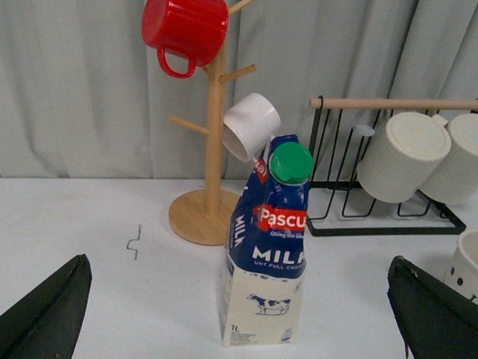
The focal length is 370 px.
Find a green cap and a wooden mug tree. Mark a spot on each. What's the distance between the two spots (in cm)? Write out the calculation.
Green cap: pixel (292, 162), depth ≈ 26.5 cm
Wooden mug tree: pixel (201, 213), depth ≈ 52.8 cm
Difference across the image ≈ 8.8 cm
Depth difference = 52.8 - 26.5 = 26.3 cm
Distance = sqrt(difference across the image^2 + depth difference^2) = sqrt(8.8^2 + 26.3^2) = 27.7 cm
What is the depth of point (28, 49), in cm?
49.3
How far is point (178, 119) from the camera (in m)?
0.43
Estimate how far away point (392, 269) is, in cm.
9.9
